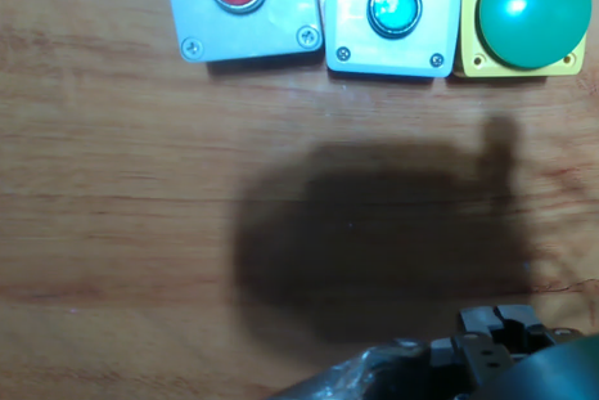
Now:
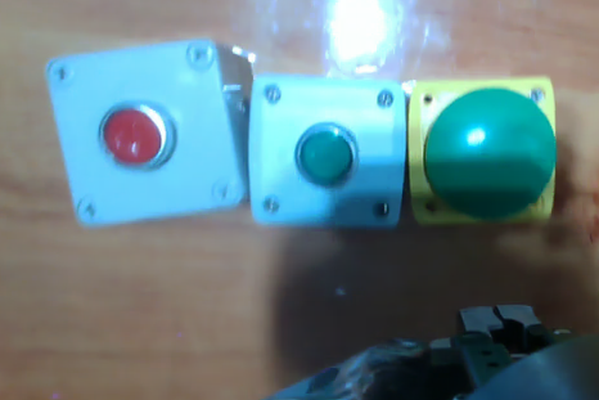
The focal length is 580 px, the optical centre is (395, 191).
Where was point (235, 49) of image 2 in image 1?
out of view
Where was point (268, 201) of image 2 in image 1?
[340, 50]
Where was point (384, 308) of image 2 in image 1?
[422, 168]
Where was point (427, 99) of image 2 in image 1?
out of view
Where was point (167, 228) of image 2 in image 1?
[235, 89]
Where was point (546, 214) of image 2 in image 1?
[575, 72]
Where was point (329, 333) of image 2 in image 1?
[374, 189]
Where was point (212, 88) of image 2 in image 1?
out of view
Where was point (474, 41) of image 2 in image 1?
out of view
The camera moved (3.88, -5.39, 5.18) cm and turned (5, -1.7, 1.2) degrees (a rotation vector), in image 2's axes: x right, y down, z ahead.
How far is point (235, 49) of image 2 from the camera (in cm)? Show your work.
Match in image 1: out of view, so can't triangulate
Depth by eye ≈ 33.6 cm
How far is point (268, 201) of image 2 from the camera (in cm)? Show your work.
Match in image 1: (340, 50)
Lens distortion: small
With the camera's turn undone = (340, 50) rotated by (-5, 1.7, -1.2) degrees = (356, 104)
Shift in y = 104 - 201 = -97 px
Pixels from centre = 104 - 191 = -87 px
Depth = (focal length · move down - pixels from centre · move ahead) / shift = (580 · (-5.39) - (-87) · 5.18) / (-97) = (-3126.2 - (-450.66)) / (-97) = -2675.54 / (-97) = 27.6 cm
